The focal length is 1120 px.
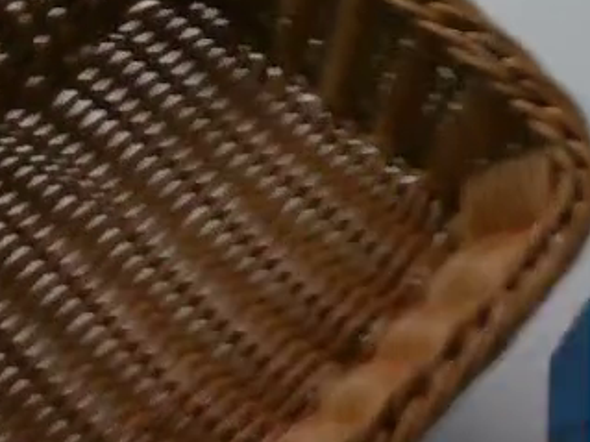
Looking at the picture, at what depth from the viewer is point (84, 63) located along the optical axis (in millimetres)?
478

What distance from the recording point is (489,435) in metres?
0.424

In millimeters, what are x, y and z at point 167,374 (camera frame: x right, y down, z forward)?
(-48, 58, 426)

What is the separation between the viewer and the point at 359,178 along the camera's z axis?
45.7cm

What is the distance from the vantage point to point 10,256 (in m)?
0.452

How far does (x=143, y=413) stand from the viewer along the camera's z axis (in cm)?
41.9

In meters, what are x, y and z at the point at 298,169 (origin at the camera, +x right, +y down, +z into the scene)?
(0.001, -0.021, 0.462)

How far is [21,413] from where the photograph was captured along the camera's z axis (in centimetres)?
42.4

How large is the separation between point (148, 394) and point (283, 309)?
59mm

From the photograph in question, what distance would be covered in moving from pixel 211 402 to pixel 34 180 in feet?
0.394

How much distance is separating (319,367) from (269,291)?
3.7 centimetres

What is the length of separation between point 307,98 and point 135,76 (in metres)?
0.073

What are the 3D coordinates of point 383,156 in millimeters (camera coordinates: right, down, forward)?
(36, -27, 459)

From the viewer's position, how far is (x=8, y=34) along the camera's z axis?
0.438 metres

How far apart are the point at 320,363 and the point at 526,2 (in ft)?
0.669

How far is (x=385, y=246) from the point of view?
441 mm

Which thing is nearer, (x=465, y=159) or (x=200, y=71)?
(x=465, y=159)

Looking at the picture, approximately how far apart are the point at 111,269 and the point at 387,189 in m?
0.113

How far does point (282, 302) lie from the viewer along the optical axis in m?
0.435
